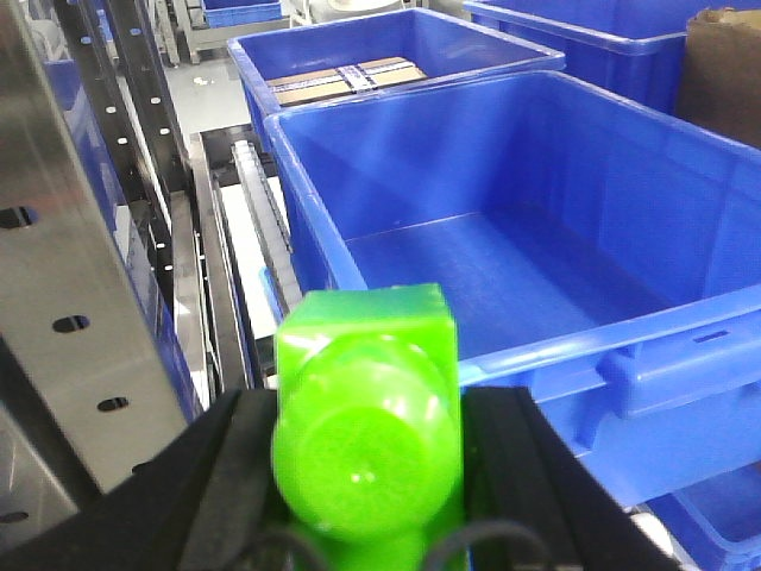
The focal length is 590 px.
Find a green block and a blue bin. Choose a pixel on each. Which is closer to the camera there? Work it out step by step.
Green block: pixel (365, 391), depth: about 8.5 cm
Blue bin: pixel (593, 202), depth: about 59.1 cm
Compare the depths: 8.5 < 59.1
Answer: green block
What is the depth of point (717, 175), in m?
0.443
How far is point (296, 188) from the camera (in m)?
0.433
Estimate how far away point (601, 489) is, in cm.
8.0
